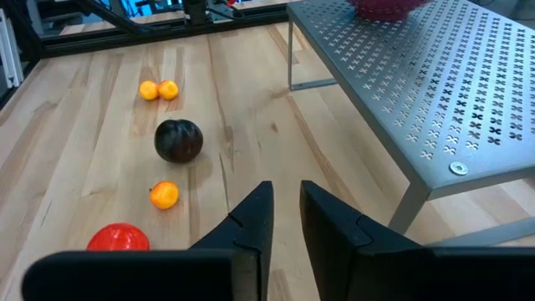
Someone sees this photo reflected in a mirror. Which half, right or left, should they look at to find the red ball?
right
Which side edge of the frame is the red ball farthest from: right or left?
right
The small orange fruit located at <164, 192> would fall on which page of a book spread, left or right, if the image is printed as-is?
left
